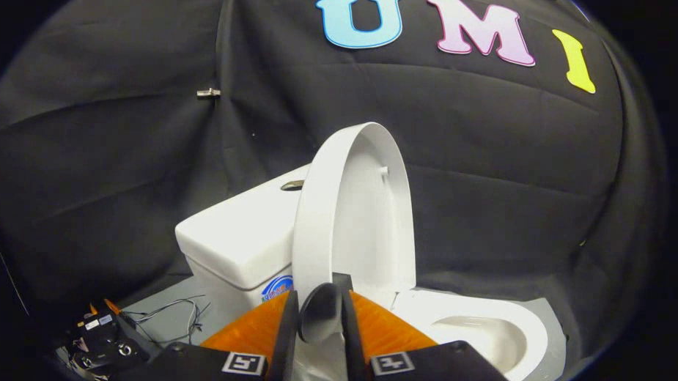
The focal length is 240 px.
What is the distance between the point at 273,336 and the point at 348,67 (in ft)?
2.628

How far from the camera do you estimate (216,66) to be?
81.2cm

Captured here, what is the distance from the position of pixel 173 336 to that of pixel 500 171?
4.079 ft

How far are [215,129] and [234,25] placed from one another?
0.580m

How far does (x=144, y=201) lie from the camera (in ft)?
2.255

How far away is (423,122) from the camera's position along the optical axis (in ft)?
2.195

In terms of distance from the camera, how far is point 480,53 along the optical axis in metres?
0.520

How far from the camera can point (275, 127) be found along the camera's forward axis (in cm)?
84.9

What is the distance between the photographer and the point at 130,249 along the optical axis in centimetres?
63.4

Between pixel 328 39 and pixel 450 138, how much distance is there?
0.547m

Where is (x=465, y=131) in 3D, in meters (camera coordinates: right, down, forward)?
(0.379, -0.203, 0.631)

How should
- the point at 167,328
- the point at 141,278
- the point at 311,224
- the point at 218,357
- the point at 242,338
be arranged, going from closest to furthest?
the point at 218,357 < the point at 242,338 < the point at 311,224 < the point at 167,328 < the point at 141,278

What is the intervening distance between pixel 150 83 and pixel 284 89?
1.721 ft

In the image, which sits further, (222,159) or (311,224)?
(222,159)

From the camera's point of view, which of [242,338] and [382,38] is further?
[382,38]

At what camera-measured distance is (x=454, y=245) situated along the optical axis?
77.0cm

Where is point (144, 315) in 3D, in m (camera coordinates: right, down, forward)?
(-0.744, 0.552, 0.564)

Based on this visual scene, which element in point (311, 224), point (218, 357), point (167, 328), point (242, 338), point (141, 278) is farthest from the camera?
point (141, 278)

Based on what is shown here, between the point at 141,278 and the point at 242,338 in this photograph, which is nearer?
the point at 242,338

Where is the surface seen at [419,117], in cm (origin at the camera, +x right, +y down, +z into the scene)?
(24.5, -25.2, 66.8)

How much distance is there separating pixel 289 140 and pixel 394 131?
38.2 cm

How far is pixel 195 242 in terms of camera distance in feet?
0.541

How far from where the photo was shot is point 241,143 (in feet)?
3.034
